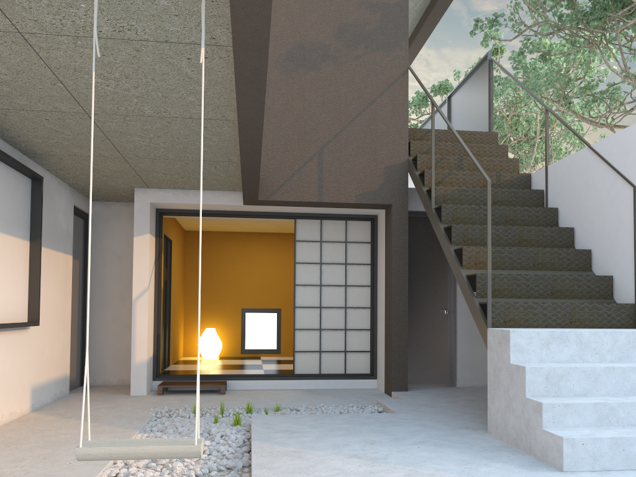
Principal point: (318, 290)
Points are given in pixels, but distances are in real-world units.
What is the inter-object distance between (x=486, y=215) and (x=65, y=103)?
3.48 m

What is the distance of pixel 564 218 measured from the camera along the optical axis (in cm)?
494

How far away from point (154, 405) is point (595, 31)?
6433mm

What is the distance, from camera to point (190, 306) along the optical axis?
8.94 meters

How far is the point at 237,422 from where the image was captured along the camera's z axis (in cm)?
438

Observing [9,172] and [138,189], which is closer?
[9,172]

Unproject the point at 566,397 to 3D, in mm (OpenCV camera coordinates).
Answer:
(1511, 649, 3331)

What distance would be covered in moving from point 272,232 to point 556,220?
5.07m

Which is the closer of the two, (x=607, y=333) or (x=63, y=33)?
(x=63, y=33)

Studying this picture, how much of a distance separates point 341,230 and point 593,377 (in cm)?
369

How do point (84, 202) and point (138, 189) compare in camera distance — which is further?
point (84, 202)

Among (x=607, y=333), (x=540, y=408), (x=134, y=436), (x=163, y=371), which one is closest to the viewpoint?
(x=540, y=408)

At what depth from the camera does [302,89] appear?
5750 mm

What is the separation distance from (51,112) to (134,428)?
7.57 ft

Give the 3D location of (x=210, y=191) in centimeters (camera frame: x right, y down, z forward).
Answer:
(-116, -106, 591)

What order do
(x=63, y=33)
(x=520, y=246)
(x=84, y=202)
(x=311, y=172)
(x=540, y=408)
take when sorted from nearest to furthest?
(x=63, y=33)
(x=540, y=408)
(x=520, y=246)
(x=311, y=172)
(x=84, y=202)

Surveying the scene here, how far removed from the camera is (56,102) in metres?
3.40

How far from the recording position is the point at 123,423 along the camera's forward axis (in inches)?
170

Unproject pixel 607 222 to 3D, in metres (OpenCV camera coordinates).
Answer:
(2.29, -0.54, 4.35)

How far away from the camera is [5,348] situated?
427 centimetres

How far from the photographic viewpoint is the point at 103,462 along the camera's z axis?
323cm

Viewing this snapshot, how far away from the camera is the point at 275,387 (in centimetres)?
628

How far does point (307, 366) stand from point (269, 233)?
3.34 m
